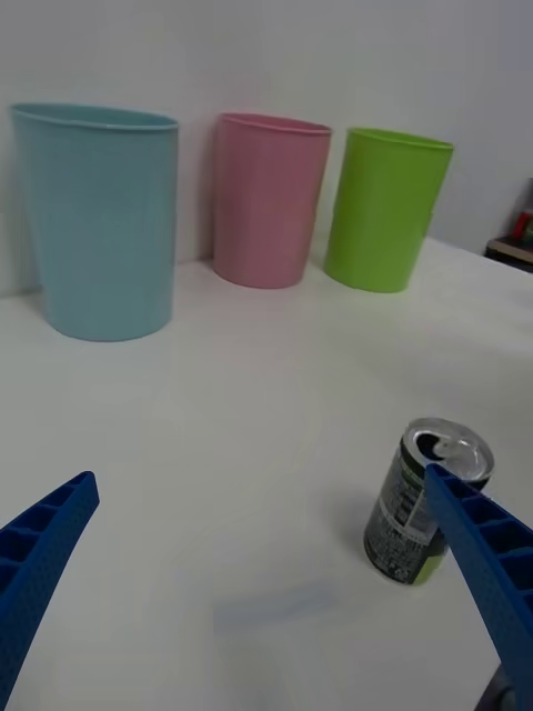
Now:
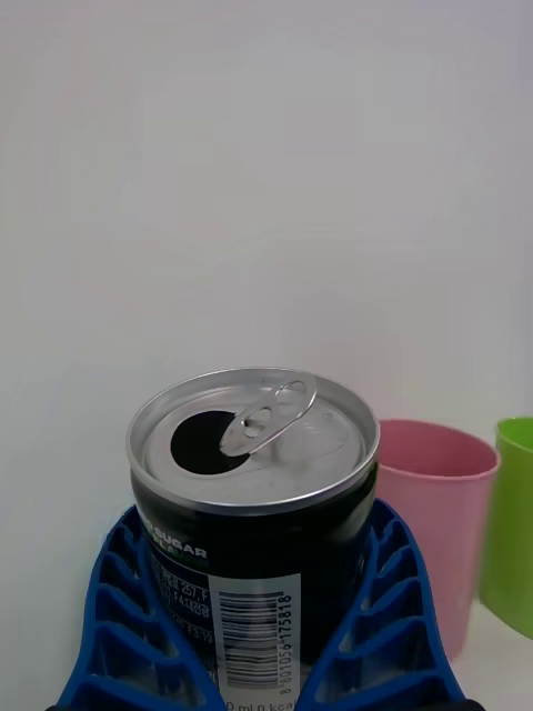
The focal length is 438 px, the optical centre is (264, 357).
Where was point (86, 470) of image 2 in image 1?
out of view
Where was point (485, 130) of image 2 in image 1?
out of view
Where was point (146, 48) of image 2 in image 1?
out of view
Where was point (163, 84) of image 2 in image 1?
out of view
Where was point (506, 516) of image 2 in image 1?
[343, 194]
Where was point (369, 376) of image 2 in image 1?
[249, 65]
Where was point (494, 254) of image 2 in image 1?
out of view
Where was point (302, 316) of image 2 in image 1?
out of view
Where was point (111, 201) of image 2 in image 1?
out of view
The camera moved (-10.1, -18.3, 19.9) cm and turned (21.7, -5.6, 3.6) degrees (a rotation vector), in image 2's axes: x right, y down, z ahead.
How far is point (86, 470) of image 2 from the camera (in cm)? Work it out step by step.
Same point in image 1: out of view, so can't triangulate
Depth by eye ≈ 34.3 cm
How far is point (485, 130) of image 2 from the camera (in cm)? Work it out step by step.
Same point in image 1: out of view, so can't triangulate
Depth by eye ≈ 59.9 cm
